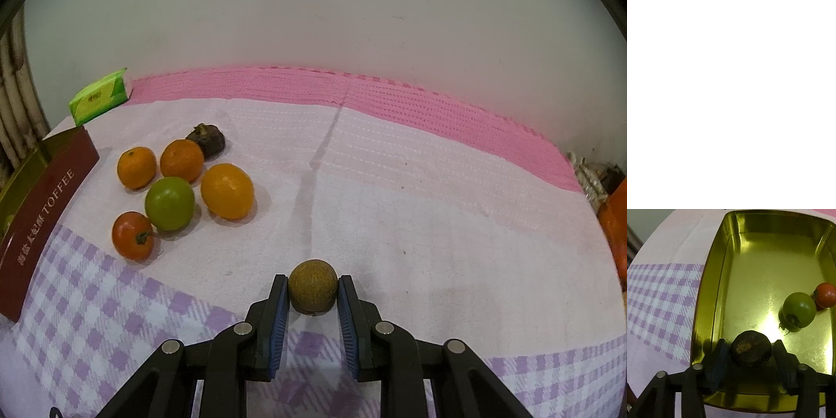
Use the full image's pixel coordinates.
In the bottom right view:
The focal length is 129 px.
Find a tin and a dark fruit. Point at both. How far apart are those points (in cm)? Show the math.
Tin: at (715, 284), depth ≈ 14.2 cm
Dark fruit: at (751, 348), depth ≈ 10.8 cm
Difference across the image ≈ 7.4 cm
Depth difference = 14.2 − 10.8 = 3.4 cm
Distance = √(difference across the image² + depth difference²) = √(7.4² + 3.4²) = 8.1 cm
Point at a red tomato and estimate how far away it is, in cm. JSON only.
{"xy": [826, 295], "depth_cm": 12.3}
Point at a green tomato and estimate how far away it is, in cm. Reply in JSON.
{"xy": [800, 309], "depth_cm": 11.2}
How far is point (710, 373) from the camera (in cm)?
6.9
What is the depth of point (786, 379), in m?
0.069
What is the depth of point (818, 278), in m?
0.157
